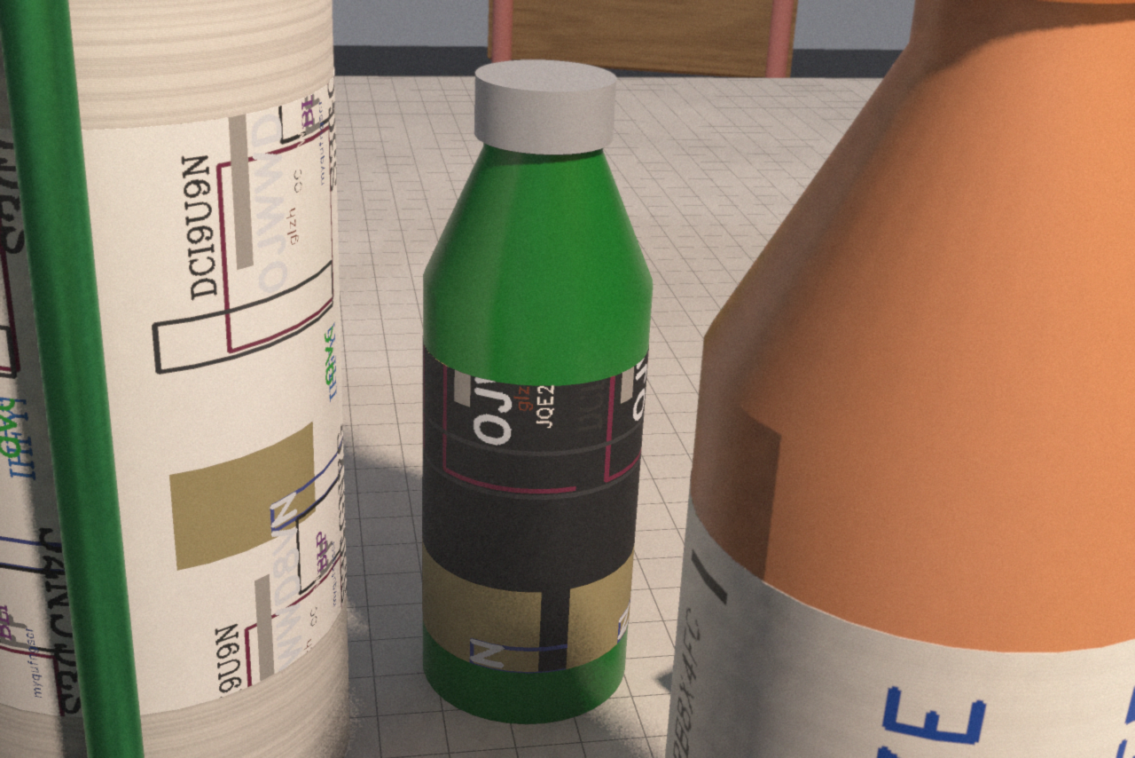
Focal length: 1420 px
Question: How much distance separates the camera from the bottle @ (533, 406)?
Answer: Roughly 12.0 inches.

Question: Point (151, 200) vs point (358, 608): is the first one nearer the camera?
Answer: Yes

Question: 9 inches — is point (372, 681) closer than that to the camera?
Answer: No

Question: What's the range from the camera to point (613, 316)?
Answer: Close to 11.9 inches.

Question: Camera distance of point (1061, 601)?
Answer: 6.3 inches.

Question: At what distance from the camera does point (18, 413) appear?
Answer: Somewhere near 9.7 inches.

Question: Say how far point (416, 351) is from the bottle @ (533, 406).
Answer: Roughly 9.5 inches in a straight line.

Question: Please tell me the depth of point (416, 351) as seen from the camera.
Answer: Point (416, 351) sits about 21.2 inches away.

